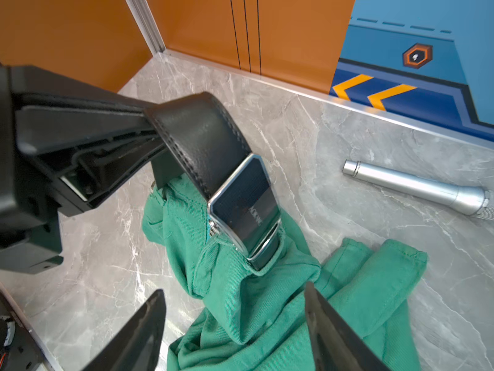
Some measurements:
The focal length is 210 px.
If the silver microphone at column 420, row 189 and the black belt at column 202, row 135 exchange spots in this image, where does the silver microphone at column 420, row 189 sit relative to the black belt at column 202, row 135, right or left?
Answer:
left
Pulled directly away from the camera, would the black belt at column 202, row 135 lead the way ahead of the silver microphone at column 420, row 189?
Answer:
no
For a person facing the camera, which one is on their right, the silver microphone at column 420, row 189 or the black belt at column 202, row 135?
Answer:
the black belt
